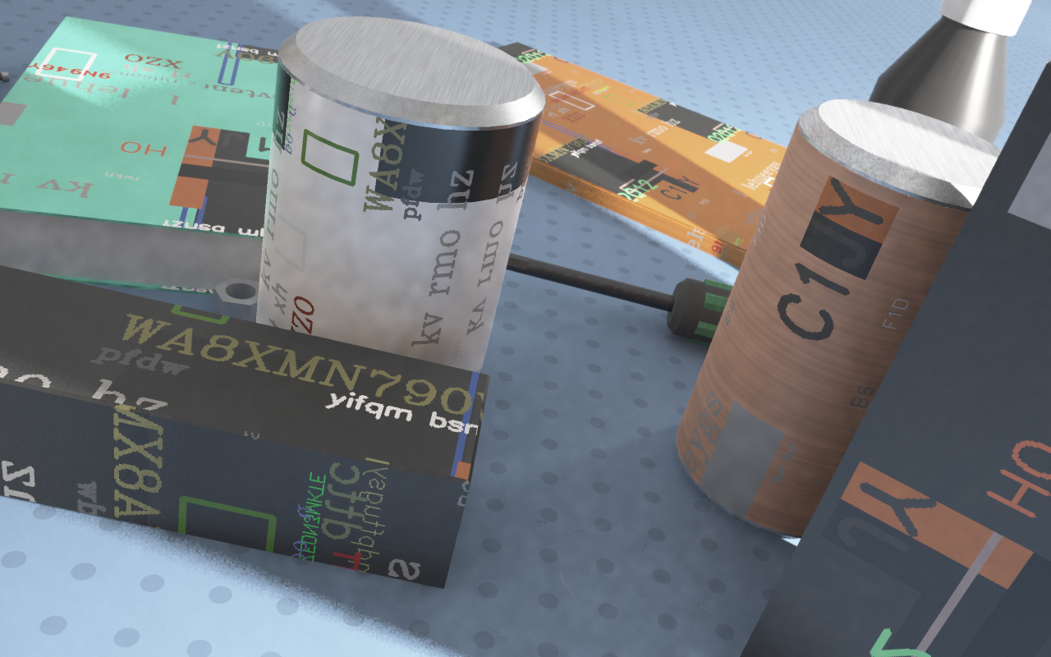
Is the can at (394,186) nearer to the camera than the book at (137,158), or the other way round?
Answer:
The can
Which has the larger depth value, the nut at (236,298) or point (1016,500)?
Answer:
The nut at (236,298)
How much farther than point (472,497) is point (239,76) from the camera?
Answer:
About 6.5 in
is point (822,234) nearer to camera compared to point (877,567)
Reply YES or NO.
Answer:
NO
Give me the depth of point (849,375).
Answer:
About 10.4 in
